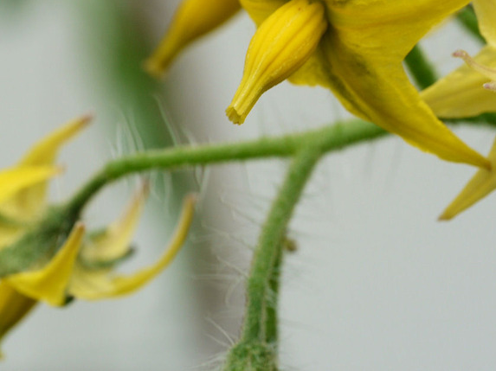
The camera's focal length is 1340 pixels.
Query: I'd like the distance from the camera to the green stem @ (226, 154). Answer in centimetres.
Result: 8.0 centimetres.
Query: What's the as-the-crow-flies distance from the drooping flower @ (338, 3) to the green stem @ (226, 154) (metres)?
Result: 0.016 metres.
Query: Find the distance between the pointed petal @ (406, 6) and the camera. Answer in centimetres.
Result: 6.4 centimetres.
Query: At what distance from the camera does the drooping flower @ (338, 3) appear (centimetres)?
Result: 6.8 centimetres.
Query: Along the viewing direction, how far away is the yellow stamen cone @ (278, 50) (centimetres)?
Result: 6.7 centimetres.
